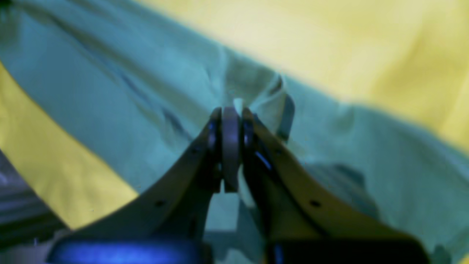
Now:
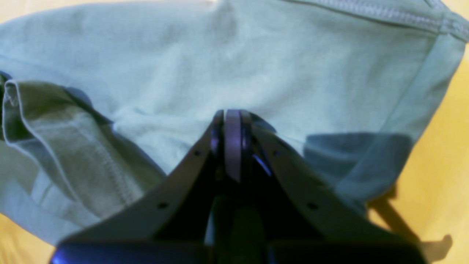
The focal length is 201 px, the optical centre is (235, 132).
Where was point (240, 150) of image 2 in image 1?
moved
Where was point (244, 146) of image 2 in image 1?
moved
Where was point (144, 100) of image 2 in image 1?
hidden
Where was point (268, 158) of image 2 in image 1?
on the gripper
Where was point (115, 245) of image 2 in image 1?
on the gripper
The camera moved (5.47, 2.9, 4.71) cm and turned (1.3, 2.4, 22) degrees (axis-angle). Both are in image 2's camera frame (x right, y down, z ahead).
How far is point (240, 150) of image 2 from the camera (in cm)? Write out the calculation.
In image 1: it moved, so can't triangulate
Depth by eye: about 8.9 cm
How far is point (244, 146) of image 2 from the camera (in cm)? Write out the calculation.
In image 1: it moved, so can't triangulate
Depth by eye: about 8.9 cm
